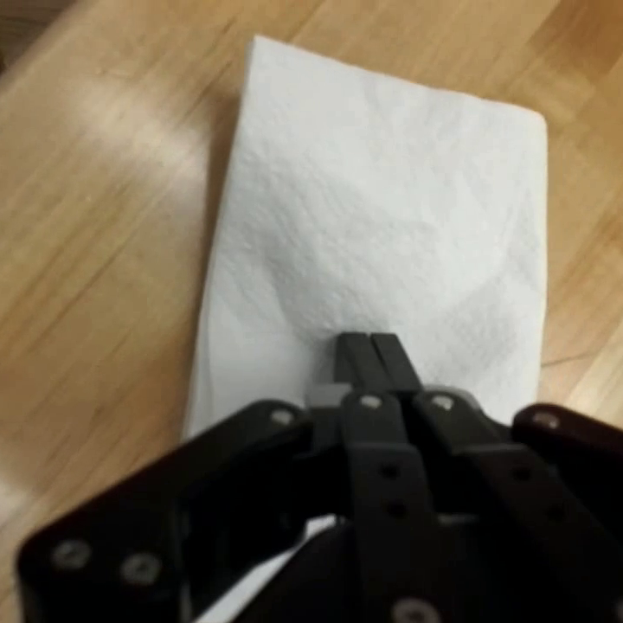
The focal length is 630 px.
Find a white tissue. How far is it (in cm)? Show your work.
Pixel: (382, 223)
Edge pixels: (215, 235), (545, 280)
Apparent span = √((545 − 215)² + (280 − 235)²) = 333 px
Physical span ≈ 9.3 cm
Distance from the camera = focal length × physical span ÷ apparent span = 630 × 9.3 ÷ 333 = 17.6 cm
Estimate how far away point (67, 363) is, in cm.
15.7
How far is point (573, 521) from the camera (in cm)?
8.8
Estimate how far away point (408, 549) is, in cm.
8.0
